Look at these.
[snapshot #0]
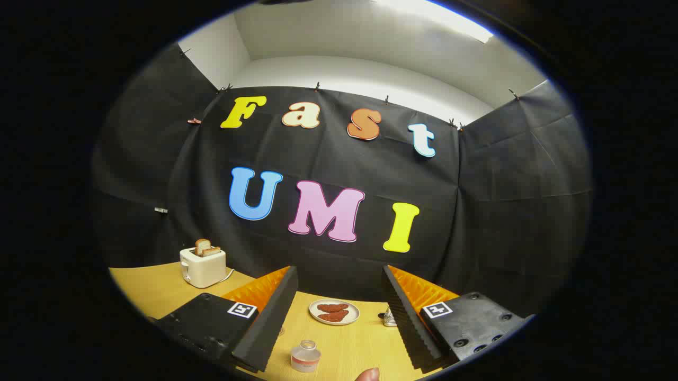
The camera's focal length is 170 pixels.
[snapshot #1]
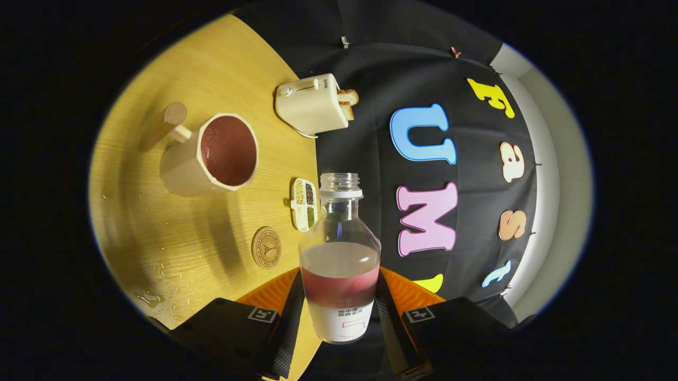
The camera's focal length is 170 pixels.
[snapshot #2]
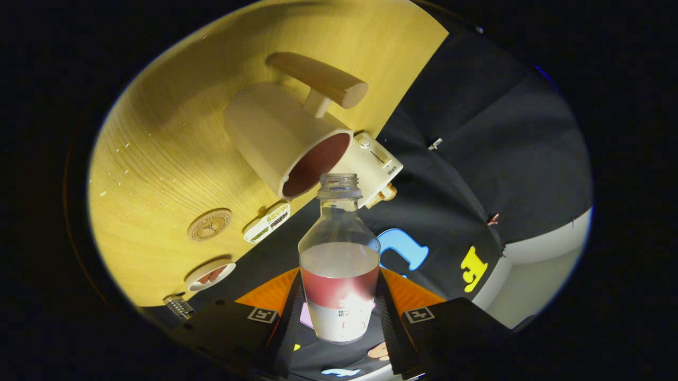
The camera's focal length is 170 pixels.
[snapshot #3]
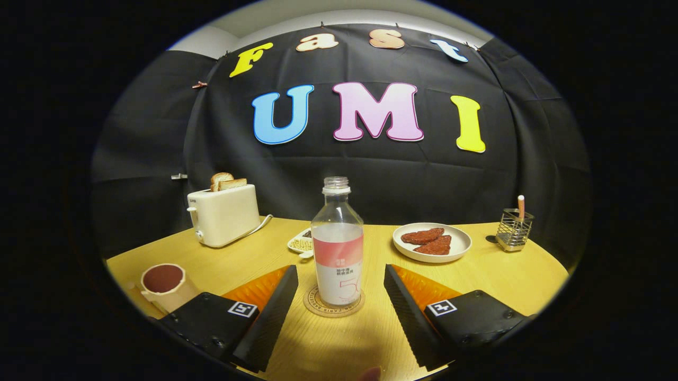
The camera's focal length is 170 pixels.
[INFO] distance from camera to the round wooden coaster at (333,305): 17.8 centimetres
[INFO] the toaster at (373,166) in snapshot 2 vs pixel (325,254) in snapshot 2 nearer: pixel (325,254) in snapshot 2
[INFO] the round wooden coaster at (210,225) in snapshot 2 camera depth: 21.0 centimetres
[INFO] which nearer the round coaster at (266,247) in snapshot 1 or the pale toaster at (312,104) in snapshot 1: the round coaster
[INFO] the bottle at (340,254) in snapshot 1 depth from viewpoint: 10.3 centimetres
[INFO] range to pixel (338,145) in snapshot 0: 90.2 centimetres
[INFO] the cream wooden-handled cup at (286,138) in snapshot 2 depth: 9.6 centimetres
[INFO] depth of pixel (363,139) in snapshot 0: 91.9 centimetres
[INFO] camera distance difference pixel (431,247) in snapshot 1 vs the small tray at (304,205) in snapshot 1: 27.0 centimetres
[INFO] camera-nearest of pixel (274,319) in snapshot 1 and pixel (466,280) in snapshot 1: pixel (274,319) in snapshot 1
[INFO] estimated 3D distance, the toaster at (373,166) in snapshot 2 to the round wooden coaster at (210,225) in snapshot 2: 38.5 centimetres
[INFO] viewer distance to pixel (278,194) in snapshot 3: 72.7 centimetres
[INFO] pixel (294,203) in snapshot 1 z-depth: 39.3 centimetres
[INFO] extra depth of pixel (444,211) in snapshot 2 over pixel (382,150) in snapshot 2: 48.2 centimetres
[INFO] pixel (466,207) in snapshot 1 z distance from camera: 66.9 centimetres
